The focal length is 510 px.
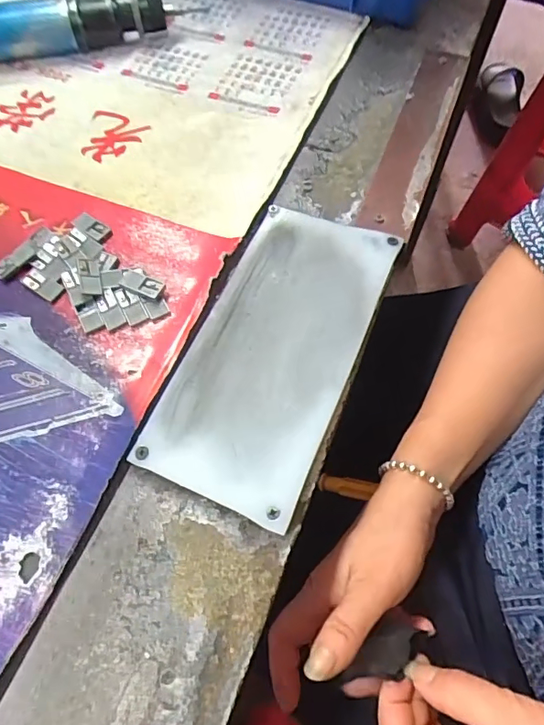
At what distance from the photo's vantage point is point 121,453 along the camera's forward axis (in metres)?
0.28

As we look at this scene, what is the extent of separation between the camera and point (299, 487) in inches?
10.63

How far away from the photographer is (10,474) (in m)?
0.28

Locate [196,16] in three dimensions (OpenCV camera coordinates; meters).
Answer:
(-0.070, -0.322, 0.474)

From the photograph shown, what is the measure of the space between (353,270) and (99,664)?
25.7 cm

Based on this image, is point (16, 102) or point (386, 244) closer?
point (386, 244)

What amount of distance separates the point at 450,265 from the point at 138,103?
2.998 feet

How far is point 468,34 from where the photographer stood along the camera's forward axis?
1.424 feet

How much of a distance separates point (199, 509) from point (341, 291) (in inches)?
6.16

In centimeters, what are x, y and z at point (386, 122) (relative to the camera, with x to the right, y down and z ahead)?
(8.9, -18.7, 39.6)

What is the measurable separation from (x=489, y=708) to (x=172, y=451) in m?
0.21

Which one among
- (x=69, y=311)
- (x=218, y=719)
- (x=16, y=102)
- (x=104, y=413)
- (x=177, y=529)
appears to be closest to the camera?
(x=218, y=719)

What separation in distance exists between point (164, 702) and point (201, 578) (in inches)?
2.15

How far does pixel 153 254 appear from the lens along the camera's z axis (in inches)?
13.66

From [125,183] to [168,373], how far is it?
0.544 feet

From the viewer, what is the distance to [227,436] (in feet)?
0.92

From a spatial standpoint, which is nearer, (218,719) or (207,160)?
(218,719)

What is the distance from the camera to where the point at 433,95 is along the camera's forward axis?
403mm

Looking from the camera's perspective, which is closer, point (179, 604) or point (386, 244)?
point (179, 604)

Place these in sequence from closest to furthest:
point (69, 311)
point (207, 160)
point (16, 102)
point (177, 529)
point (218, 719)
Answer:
point (218, 719), point (177, 529), point (69, 311), point (207, 160), point (16, 102)

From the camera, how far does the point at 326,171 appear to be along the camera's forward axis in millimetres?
378

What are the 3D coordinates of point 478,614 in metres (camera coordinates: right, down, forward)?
(0.138, 0.169, 0.340)

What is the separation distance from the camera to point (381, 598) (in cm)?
28.9
